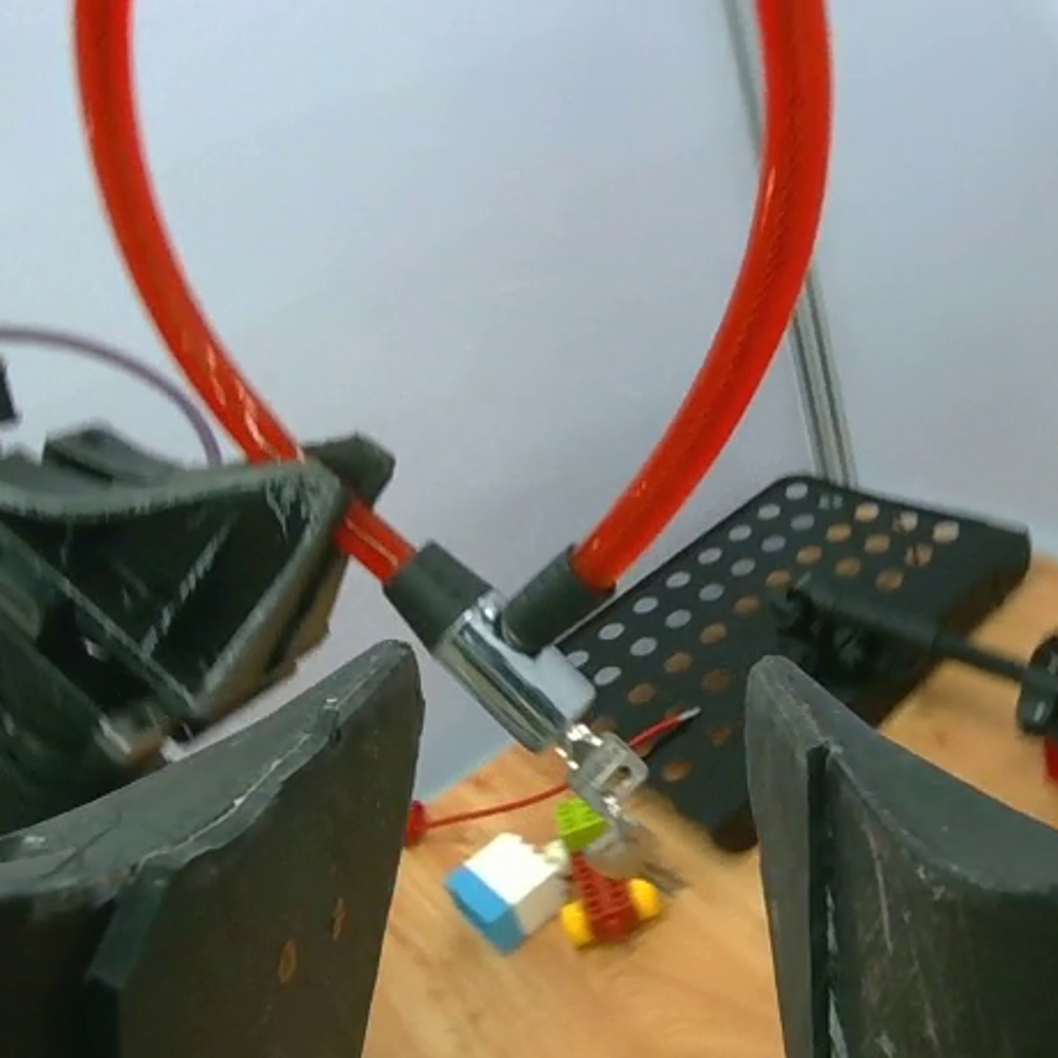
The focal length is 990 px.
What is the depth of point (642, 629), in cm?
86.2
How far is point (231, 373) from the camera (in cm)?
24.8
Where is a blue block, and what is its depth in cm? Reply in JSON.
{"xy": [481, 907], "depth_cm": 66.4}
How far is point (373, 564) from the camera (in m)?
0.255
